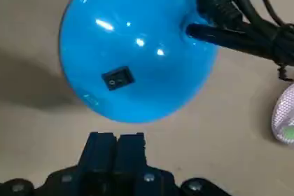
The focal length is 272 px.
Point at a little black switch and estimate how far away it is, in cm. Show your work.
Location: (118, 78)
Edges: (106, 83), (131, 73)
Span in pixels = √((131 − 106)² + (83 − 73)²) = 27 px
Actual span ≈ 2.0 cm
Distance from the camera = focal length × actual span / span in pixels = 272 × 2.0 / 27 = 20.1 cm
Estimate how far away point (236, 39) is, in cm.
16.5
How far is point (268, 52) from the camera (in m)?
0.143
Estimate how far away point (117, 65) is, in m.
0.221
